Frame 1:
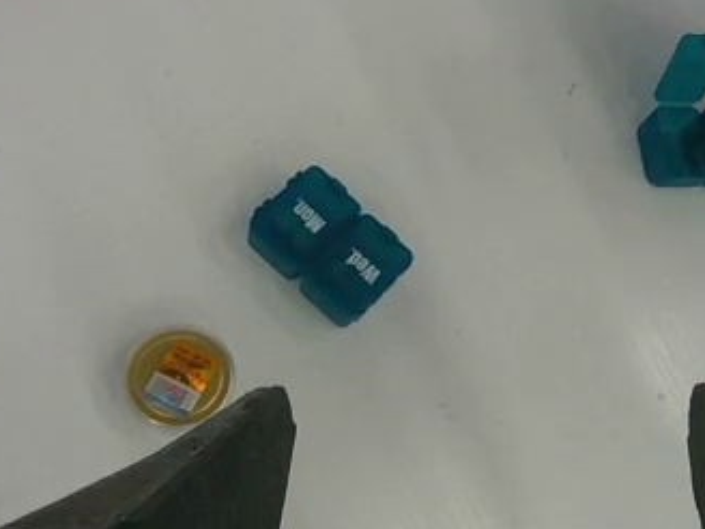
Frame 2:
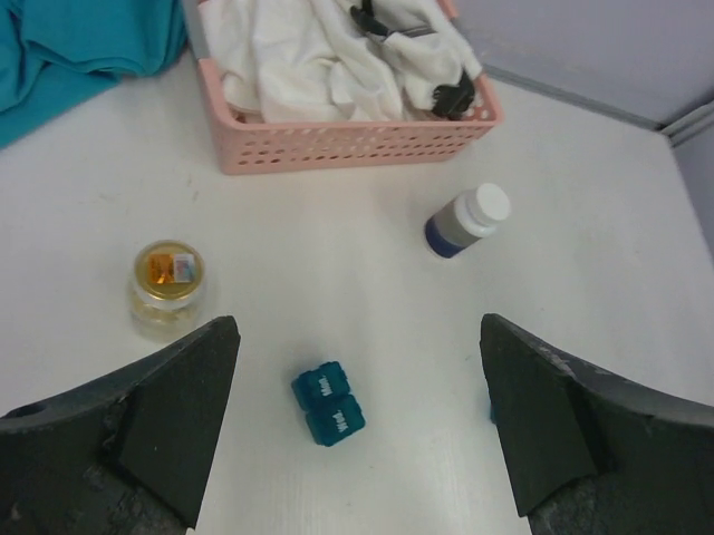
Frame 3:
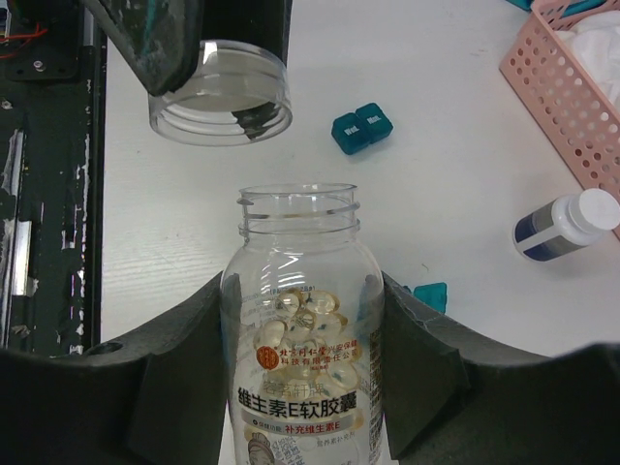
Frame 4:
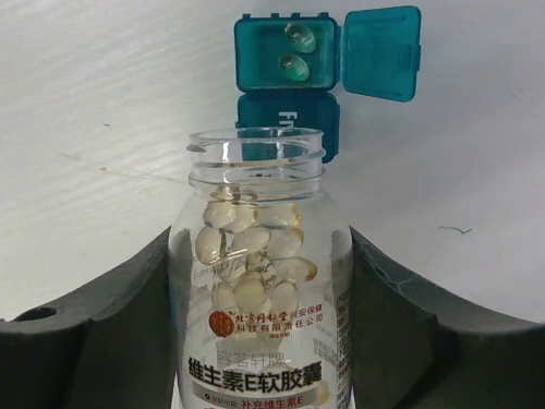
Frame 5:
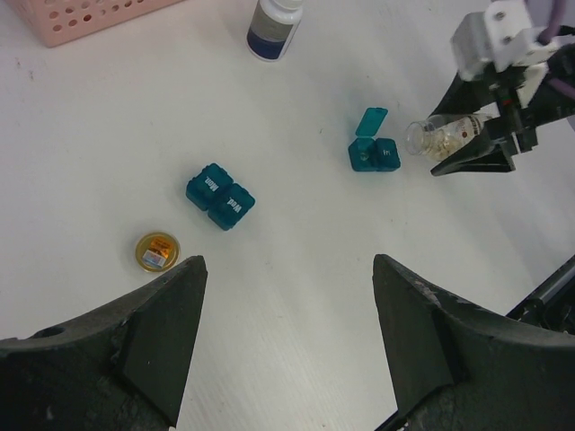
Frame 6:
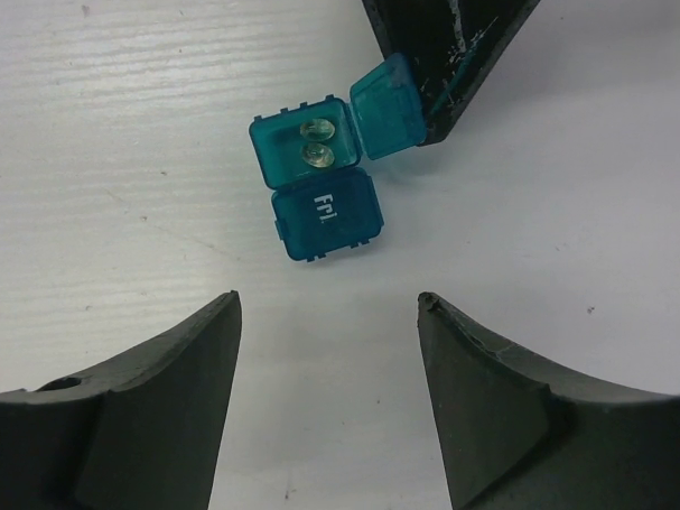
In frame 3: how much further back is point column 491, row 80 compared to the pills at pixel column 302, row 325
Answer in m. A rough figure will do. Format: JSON {"result_m": 0.37}
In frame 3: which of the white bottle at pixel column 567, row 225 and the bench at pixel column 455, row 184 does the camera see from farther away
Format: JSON {"result": "bench"}
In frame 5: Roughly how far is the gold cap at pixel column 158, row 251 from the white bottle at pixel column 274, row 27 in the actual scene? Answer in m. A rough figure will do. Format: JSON {"result_m": 0.27}
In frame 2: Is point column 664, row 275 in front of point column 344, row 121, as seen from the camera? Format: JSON {"result": false}
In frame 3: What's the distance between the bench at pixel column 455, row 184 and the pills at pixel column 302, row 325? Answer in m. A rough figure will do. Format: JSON {"result_m": 0.36}
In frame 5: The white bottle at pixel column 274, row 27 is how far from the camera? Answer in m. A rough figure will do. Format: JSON {"result_m": 0.38}
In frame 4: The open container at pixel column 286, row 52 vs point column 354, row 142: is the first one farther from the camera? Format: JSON {"result": false}
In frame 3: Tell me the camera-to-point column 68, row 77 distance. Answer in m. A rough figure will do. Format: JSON {"result_m": 0.39}
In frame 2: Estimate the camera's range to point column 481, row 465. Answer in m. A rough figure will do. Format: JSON {"result_m": 0.40}
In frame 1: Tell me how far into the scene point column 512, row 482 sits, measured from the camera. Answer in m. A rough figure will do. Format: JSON {"result_m": 0.34}
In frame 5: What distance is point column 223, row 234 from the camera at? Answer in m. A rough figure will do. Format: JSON {"result_m": 0.34}
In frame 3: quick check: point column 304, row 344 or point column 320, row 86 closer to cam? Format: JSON {"result": "point column 304, row 344"}
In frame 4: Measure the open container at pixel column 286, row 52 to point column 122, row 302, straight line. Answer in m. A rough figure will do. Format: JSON {"result_m": 0.11}
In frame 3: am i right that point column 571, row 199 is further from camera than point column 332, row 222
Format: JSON {"result": true}
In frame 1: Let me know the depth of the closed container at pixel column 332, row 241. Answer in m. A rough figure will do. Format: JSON {"result_m": 0.34}
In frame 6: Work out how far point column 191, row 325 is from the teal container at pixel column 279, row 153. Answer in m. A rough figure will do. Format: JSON {"result_m": 0.08}
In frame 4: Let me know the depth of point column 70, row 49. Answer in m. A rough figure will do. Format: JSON {"result_m": 0.17}
